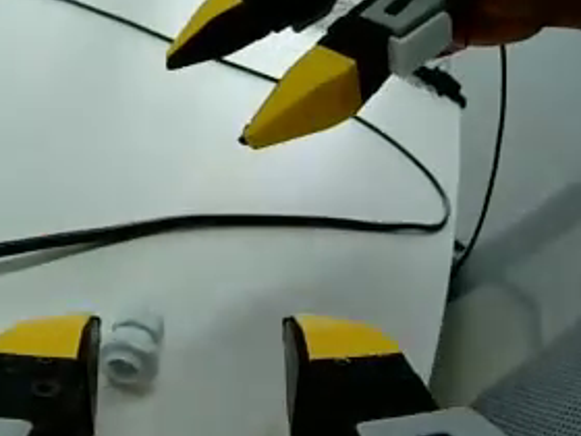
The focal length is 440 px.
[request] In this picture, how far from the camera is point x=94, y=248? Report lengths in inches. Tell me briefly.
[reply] Estimated at 7.7 in.
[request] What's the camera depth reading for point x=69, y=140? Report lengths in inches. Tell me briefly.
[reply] Around 9.6 in.
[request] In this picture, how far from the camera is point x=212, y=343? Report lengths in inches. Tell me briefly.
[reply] About 7.6 in.
